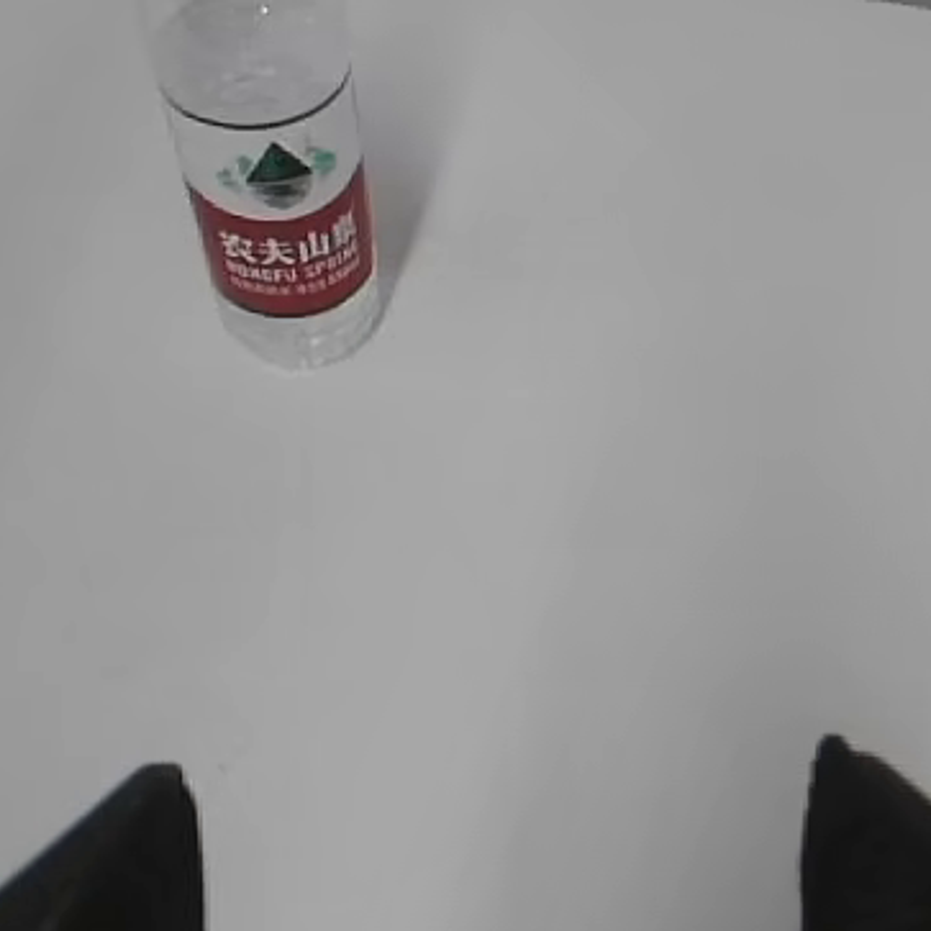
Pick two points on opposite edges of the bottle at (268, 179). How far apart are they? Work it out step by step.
Actual span ≈ 5.9 cm
Edge pixels: (188, 189), (361, 168)
Apparent span = √((361 − 188)² + (189 − 168)²) = 174 px
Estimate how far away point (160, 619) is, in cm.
44.8
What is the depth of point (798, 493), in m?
0.478
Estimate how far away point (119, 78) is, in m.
0.576
